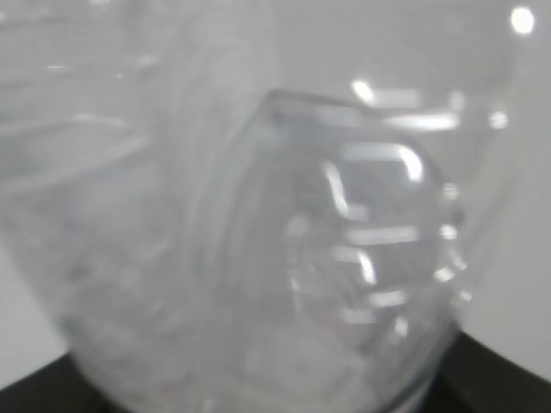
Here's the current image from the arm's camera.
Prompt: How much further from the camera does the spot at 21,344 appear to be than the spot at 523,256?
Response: 7.9 cm

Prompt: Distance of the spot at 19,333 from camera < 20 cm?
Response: no

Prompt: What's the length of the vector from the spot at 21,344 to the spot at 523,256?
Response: 39.3 cm

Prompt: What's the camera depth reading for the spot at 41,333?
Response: 38.4 cm

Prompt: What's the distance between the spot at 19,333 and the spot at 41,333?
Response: 3.1 cm

